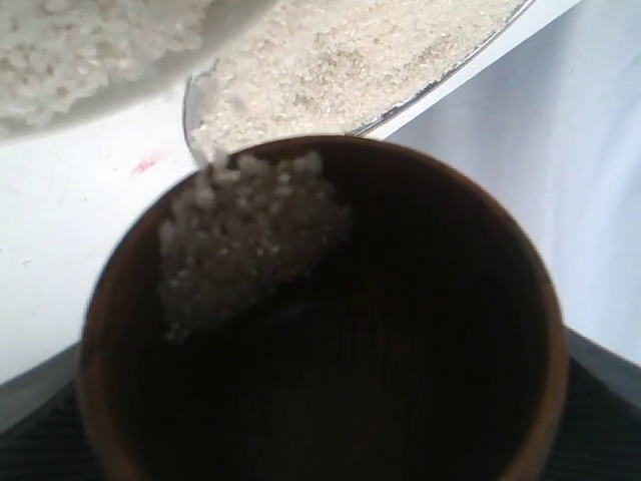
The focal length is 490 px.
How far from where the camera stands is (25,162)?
8.55 inches

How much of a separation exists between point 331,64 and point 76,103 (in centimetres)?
14.0

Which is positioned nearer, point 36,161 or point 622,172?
point 36,161

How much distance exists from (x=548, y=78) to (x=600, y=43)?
8.4cm

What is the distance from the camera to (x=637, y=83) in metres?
0.693

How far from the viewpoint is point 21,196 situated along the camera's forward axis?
0.240 metres

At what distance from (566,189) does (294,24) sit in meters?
0.636

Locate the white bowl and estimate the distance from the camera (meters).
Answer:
(130,96), 0.123 meters

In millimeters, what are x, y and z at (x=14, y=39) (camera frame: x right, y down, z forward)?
(-58, -34, 94)

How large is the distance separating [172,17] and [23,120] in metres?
0.040

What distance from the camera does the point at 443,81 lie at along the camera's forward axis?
33.3 centimetres

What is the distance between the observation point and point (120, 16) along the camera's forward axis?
0.342 ft

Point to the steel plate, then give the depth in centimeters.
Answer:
(482,45), 32.2 centimeters

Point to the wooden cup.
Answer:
(322, 332)

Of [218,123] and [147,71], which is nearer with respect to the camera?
[147,71]

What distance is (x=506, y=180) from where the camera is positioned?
28.01 inches

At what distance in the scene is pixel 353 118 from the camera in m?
0.307

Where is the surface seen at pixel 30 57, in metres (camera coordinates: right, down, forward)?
(-0.058, -0.032, 0.099)

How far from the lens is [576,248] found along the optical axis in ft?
2.291

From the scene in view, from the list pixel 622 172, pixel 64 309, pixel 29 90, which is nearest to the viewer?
pixel 29 90
